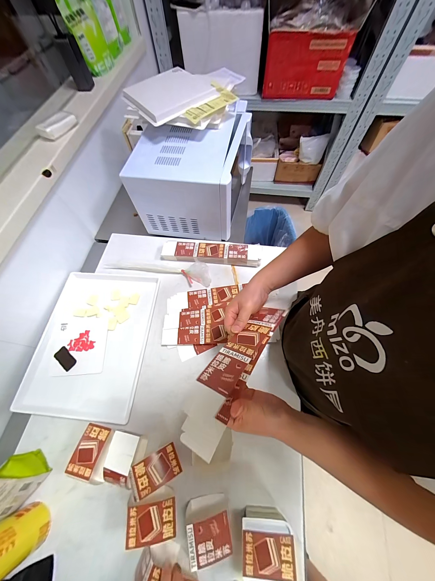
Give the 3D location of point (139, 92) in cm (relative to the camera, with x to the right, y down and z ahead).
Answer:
(-28.1, -71.2, 73.4)

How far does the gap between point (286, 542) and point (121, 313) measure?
65.3cm

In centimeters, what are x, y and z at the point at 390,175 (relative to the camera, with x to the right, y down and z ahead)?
(19.5, -12.9, 22.9)

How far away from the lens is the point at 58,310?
677mm

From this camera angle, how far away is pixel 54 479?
1.640 feet

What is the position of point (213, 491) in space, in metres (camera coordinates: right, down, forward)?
(-0.008, 0.469, 0.476)

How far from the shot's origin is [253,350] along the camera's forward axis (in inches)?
14.39

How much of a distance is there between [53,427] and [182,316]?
45.1cm

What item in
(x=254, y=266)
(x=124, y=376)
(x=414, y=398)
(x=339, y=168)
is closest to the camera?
(x=414, y=398)

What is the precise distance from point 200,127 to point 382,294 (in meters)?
0.659

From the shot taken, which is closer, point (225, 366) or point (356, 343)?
point (356, 343)

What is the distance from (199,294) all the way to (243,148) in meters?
0.575

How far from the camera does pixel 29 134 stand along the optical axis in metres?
0.629

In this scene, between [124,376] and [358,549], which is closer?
[124,376]

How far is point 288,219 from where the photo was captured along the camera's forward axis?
118.3cm

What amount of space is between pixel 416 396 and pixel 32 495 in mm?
800

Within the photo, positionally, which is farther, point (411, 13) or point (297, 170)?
point (297, 170)

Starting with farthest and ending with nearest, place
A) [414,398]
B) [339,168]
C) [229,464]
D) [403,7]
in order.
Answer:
[339,168] > [403,7] > [229,464] > [414,398]

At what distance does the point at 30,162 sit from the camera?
1.960 feet

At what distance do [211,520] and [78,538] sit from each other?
0.327 m

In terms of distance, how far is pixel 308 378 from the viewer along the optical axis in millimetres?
369

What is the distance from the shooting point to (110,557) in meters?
0.446

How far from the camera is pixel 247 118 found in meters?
0.698
